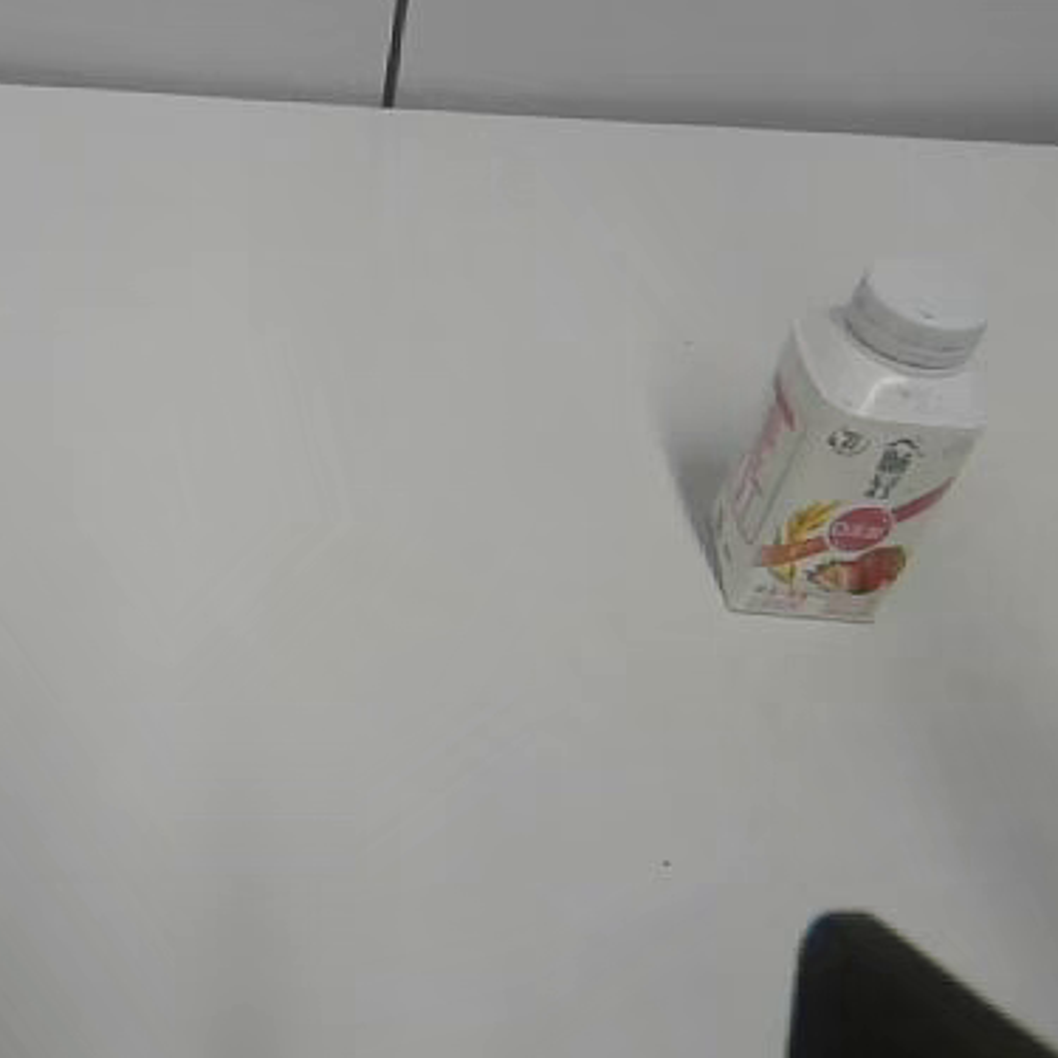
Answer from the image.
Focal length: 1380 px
| the bottle width estimate | 61 mm. |
| approx. length of the bottle | 125 mm. |
| the white cap - width | 38 mm. |
